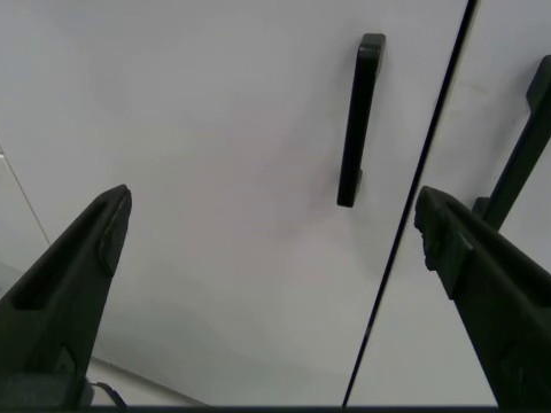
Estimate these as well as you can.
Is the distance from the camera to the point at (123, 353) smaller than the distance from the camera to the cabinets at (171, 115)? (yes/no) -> No
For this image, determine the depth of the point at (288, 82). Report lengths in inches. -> 8.9 in
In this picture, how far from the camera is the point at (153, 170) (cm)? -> 31.2 cm
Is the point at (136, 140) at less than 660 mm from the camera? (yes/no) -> Yes
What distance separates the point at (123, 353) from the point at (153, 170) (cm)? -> 42.2 cm
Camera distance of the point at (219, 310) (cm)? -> 41.2 cm
